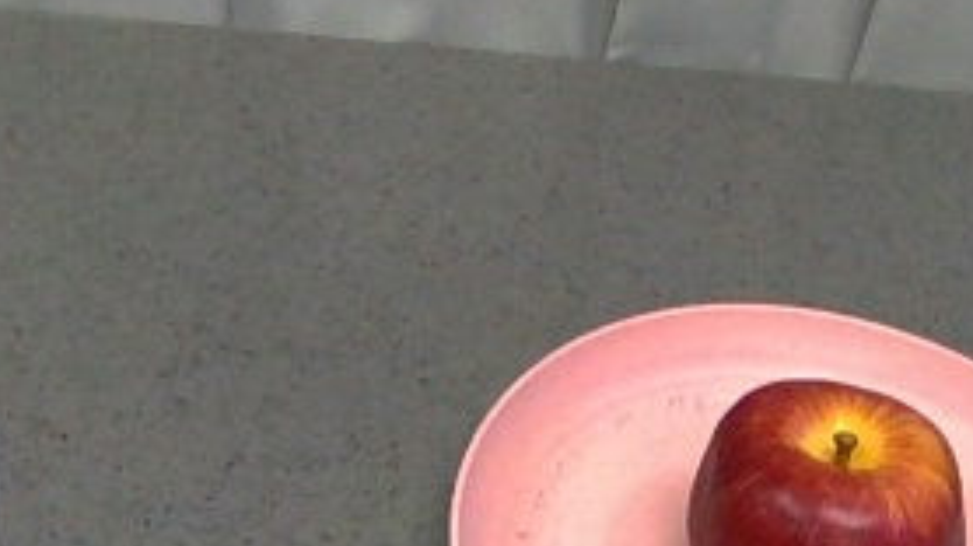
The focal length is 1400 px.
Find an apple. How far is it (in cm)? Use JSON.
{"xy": [824, 505], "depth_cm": 37.1}
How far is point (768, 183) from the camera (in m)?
0.641
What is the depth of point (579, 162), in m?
0.647
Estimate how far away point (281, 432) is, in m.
0.492
